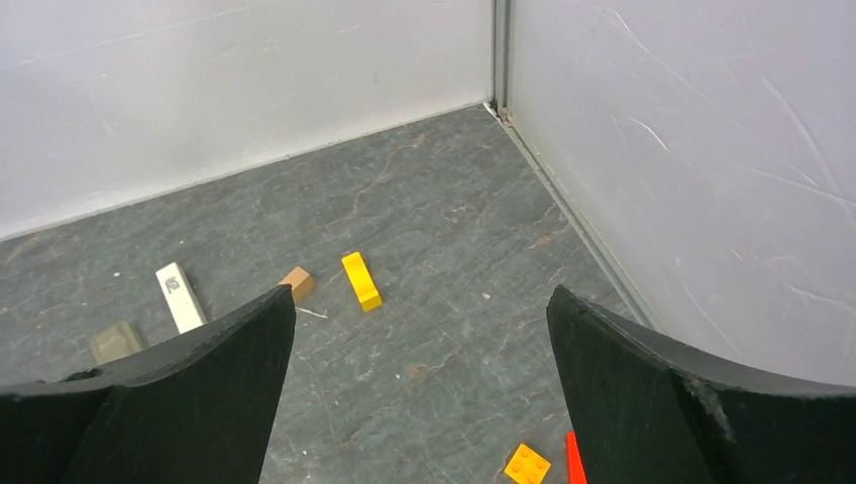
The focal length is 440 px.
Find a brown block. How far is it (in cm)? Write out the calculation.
Position in the image: (117, 343)
Opposite edges: (92, 351), (137, 333)
Apparent size = √((137 − 92)² + (351 − 333)²) = 48 px
True size ≈ 5.9 cm
Depth = focal length × true size ÷ apparent size = 440 × 5.9 ÷ 48 = 54.1 cm
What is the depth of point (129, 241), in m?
0.673
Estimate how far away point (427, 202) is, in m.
0.648
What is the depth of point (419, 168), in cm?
69.5
